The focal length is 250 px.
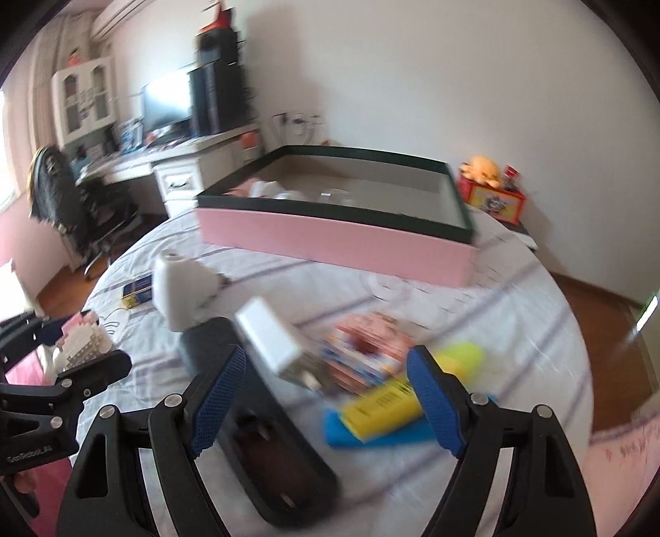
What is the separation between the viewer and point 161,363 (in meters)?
0.153

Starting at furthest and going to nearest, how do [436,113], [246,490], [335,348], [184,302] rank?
1. [436,113]
2. [184,302]
3. [335,348]
4. [246,490]

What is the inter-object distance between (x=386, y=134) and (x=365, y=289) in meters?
1.201

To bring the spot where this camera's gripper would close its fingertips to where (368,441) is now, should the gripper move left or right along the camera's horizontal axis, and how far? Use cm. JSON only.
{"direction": "right", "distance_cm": 2.1}

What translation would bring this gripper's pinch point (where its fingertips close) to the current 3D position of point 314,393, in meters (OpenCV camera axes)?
(-0.008, 0.031, 0.016)

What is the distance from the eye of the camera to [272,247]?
9.81 inches

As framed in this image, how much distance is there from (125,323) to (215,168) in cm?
101.7

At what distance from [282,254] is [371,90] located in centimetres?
119.4

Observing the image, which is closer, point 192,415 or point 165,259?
point 192,415

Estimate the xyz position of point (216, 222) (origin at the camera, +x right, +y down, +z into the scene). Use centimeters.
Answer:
(-11.6, -6.5, 25.1)

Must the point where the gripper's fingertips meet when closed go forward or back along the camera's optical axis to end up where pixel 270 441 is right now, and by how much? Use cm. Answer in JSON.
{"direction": "back", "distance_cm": 1.8}

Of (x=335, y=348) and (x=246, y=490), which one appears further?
(x=335, y=348)

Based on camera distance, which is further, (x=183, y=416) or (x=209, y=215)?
(x=209, y=215)

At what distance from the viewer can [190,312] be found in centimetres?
17.9

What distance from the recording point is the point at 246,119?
1123 millimetres

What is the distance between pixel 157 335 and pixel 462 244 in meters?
0.261

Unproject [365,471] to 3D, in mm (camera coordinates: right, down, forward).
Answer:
(21, 100, 107)

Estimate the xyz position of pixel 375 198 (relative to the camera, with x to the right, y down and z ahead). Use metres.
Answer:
(0.072, -0.120, 0.344)

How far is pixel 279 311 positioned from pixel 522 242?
33.0cm

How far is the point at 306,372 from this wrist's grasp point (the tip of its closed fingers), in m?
0.020

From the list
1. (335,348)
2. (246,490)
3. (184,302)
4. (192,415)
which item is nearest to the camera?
(192,415)

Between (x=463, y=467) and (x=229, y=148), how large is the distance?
1296 millimetres

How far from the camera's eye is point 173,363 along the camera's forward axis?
15.4 cm

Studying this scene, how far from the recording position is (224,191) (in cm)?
28.0

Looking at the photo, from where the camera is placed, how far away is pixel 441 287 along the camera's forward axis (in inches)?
8.39

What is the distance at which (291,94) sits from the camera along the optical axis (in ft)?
3.497

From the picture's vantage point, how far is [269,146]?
1.275 metres
